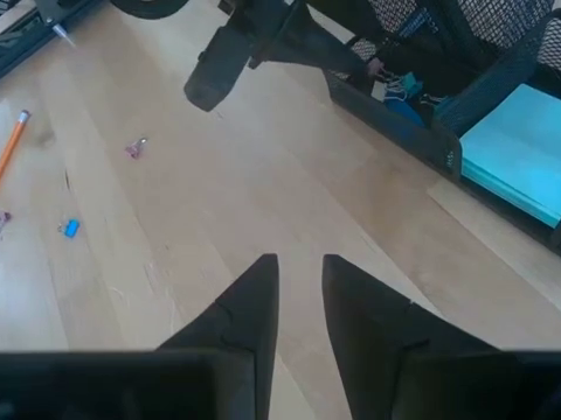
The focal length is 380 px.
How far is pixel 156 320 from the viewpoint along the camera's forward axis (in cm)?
27.4

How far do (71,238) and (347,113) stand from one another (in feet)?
0.883

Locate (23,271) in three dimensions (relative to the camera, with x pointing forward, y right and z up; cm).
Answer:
(34.4, -23.9, -5.7)

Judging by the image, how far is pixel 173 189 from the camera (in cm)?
32.6

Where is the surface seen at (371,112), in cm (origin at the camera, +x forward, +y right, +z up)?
(27.1, 6.4, 7.0)

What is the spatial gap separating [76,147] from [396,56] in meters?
0.333

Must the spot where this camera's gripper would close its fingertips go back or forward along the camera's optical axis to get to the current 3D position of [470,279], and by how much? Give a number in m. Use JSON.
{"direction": "forward", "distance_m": 0.109}

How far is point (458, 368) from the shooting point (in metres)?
0.044

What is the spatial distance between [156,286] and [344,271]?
230 millimetres

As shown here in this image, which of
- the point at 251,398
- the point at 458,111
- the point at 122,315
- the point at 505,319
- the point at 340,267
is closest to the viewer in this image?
the point at 251,398

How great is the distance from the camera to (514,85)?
0.823 ft

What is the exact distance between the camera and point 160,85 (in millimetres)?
401

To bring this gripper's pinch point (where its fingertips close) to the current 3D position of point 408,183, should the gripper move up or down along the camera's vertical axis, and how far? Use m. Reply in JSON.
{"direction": "up", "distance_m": 0.037}

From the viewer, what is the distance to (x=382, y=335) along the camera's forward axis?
0.065 meters

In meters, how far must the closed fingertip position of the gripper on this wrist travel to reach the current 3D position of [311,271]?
0.145

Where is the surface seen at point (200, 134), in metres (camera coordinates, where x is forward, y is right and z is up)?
(0.346, -0.074, 0.069)

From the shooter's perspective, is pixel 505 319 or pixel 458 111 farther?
pixel 458 111

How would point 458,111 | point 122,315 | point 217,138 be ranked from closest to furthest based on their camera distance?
point 458,111, point 122,315, point 217,138

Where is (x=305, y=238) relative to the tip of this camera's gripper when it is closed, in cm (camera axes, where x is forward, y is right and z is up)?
(15.5, 0.9, -0.1)

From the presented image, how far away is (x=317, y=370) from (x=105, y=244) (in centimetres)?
21.1

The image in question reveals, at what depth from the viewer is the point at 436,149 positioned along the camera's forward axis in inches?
9.28

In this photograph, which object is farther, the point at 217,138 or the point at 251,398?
the point at 217,138

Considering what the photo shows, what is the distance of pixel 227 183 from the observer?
309 millimetres

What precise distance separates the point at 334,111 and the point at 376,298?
252 mm

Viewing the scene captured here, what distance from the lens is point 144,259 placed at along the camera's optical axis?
302 mm

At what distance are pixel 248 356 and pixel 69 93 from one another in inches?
19.91
